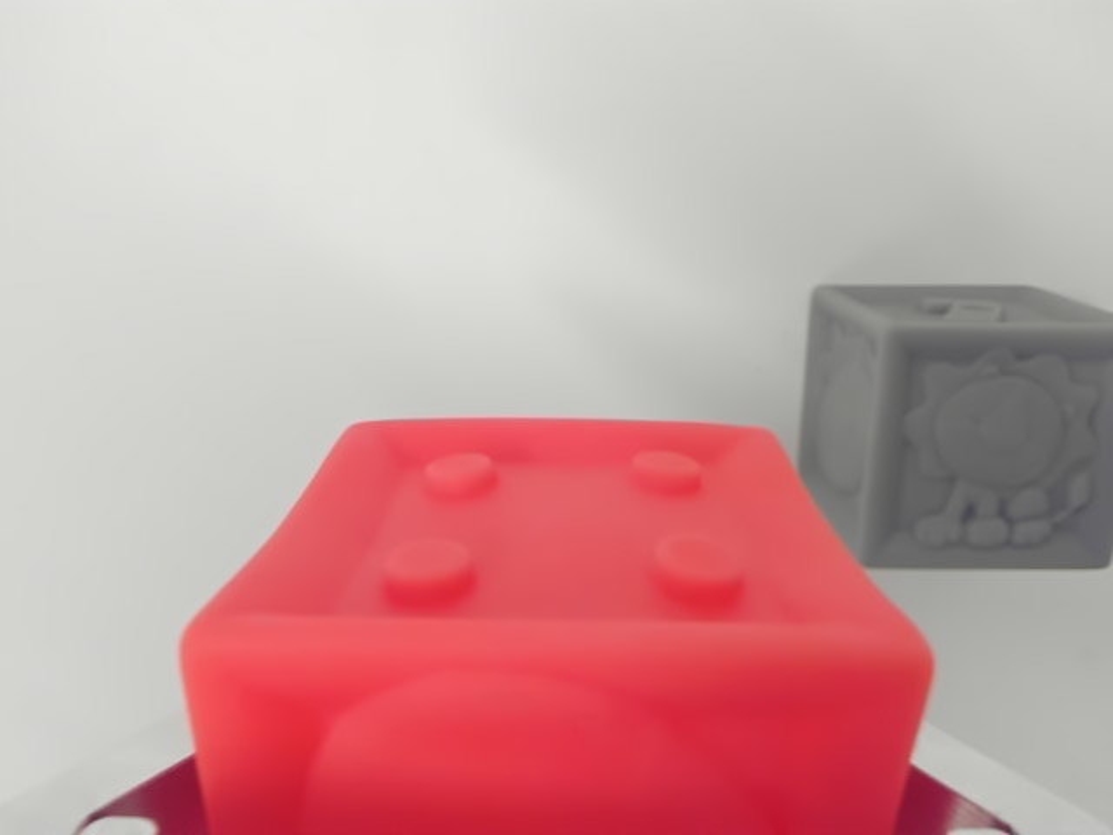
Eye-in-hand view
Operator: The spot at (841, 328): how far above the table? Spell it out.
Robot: Twenty-three millimetres.
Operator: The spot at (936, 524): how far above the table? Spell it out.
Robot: Fifty millimetres.
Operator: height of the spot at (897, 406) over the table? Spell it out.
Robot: Fifty millimetres.
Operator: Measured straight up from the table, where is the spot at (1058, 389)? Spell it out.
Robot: Fifty millimetres.
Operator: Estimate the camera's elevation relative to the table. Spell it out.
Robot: Two hundred twenty-six millimetres.
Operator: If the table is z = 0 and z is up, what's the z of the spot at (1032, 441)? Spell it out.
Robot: Fifty millimetres.
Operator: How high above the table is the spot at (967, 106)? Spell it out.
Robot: Zero millimetres.
